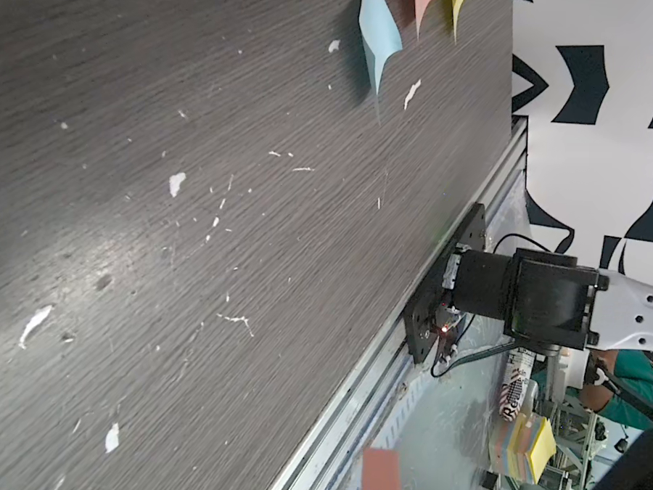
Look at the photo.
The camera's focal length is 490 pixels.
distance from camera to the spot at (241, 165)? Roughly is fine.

Maybe 25 centimeters.

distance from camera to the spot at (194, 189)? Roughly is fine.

Maybe 23 centimeters.

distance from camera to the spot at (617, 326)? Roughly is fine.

Maybe 40 centimeters.

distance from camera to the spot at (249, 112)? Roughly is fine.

Maybe 25 centimeters.

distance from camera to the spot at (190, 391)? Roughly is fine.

Maybe 24 centimeters.

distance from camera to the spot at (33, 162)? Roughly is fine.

Maybe 17 centimeters.

